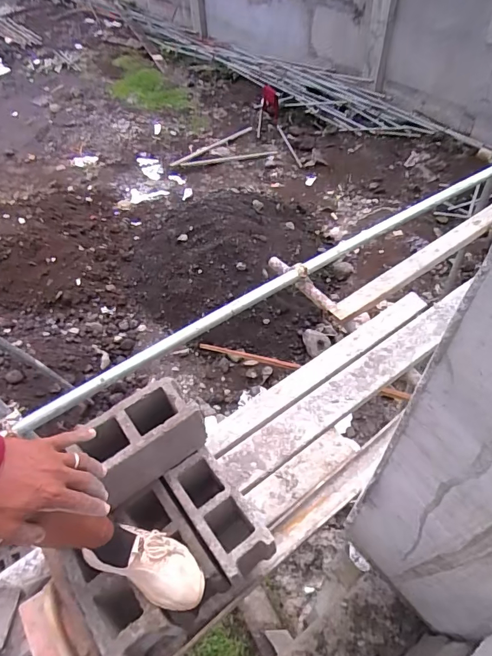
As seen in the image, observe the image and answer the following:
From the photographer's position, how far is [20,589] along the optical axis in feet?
3.717

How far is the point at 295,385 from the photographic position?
56.97 inches

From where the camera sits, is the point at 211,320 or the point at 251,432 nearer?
the point at 251,432

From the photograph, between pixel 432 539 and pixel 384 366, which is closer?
pixel 432 539

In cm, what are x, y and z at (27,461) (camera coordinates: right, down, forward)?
(-24.8, 15.1, 48.6)

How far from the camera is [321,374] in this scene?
1467 mm

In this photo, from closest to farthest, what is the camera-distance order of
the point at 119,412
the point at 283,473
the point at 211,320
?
the point at 119,412 < the point at 283,473 < the point at 211,320

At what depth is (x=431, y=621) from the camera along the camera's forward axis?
954 mm

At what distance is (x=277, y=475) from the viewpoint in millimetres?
1257

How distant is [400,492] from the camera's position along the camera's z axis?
72.9 centimetres

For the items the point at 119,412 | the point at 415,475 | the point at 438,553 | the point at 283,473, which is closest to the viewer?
the point at 415,475

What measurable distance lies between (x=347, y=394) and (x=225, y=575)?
67.4cm

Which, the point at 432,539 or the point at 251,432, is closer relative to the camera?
the point at 432,539

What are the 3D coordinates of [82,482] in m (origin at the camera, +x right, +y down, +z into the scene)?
(-0.199, 0.188, 0.520)

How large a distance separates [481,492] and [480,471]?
0.038 metres

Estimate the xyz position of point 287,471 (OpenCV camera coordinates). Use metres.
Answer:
(0.122, 0.425, 1.263)

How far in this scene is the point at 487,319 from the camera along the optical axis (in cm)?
37.1

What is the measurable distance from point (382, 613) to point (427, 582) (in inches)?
13.77

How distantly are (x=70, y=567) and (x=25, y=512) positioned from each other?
610mm

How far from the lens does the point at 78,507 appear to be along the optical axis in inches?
20.14

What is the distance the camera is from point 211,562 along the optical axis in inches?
37.29

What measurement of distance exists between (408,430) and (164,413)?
0.572 m

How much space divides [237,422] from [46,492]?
92.2cm
